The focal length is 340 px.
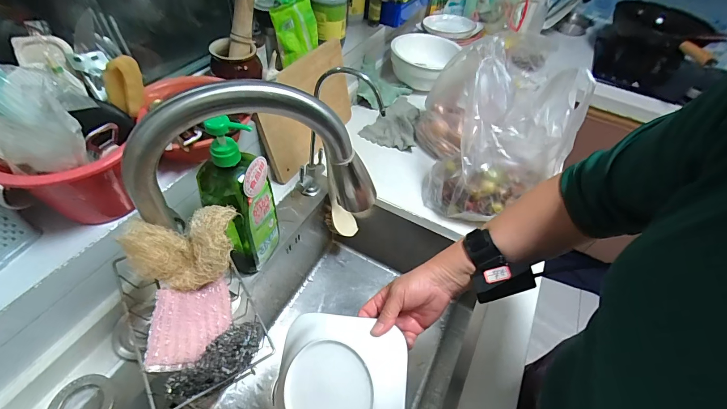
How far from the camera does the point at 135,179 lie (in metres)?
0.313

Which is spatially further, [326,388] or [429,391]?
[429,391]

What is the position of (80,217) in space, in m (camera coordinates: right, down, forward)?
(-0.369, 0.017, 0.445)

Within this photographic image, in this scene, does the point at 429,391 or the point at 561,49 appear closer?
the point at 429,391

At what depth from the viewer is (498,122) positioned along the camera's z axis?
65.1cm

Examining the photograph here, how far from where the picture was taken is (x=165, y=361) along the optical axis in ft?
1.042

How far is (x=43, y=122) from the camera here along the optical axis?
321 mm

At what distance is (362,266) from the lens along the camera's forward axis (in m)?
0.847

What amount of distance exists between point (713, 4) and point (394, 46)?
4.335ft

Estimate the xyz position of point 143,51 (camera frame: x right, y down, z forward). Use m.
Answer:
(-0.414, -0.287, 0.640)

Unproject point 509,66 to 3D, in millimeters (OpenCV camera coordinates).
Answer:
(472, -444, 1099)

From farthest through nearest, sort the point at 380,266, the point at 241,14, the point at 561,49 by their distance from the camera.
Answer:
the point at 561,49, the point at 380,266, the point at 241,14

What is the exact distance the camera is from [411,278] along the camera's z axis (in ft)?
1.483

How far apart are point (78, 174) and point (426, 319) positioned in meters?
0.444

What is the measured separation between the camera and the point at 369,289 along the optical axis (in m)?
0.813

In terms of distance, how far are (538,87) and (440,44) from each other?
33.8cm

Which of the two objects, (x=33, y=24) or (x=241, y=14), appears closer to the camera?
(x=33, y=24)

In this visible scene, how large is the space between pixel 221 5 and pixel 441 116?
0.525 m

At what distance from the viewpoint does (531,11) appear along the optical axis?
1.177 metres

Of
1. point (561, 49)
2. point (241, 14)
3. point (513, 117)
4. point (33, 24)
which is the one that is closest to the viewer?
point (33, 24)

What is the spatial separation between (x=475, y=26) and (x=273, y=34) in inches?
29.70

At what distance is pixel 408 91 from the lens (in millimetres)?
1008

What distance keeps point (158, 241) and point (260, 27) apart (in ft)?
1.636
